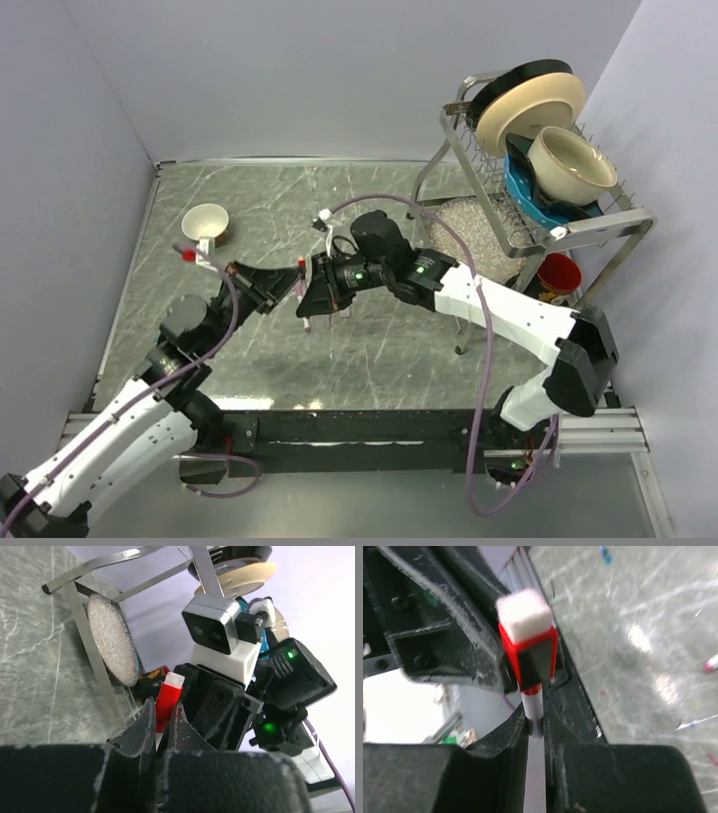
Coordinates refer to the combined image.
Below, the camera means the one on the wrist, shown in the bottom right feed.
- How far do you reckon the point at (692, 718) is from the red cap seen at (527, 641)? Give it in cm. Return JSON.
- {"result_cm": 30.5}
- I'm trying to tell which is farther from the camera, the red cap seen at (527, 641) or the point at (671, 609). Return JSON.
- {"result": "point at (671, 609)"}
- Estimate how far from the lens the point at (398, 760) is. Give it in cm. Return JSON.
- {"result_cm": 3.3}
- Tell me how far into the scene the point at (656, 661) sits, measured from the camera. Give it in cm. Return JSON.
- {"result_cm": 31.9}
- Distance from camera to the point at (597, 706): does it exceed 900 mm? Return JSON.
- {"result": false}
